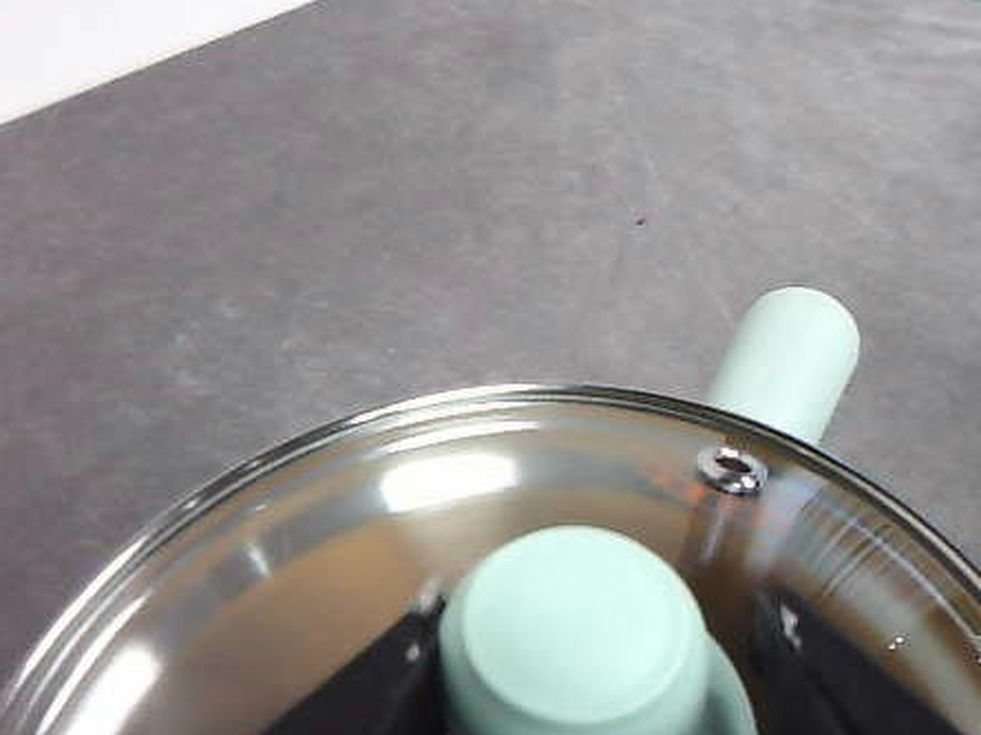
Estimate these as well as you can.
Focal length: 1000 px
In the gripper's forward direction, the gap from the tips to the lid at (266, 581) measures 20 mm.
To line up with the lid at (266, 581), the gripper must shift left.
